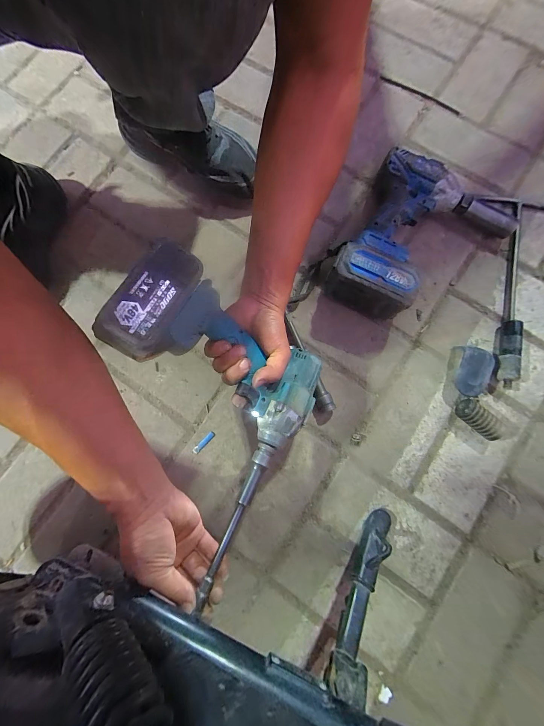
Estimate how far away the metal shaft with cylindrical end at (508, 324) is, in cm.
42.3
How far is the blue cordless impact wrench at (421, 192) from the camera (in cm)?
40.8
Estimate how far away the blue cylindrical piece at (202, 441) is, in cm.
40.1
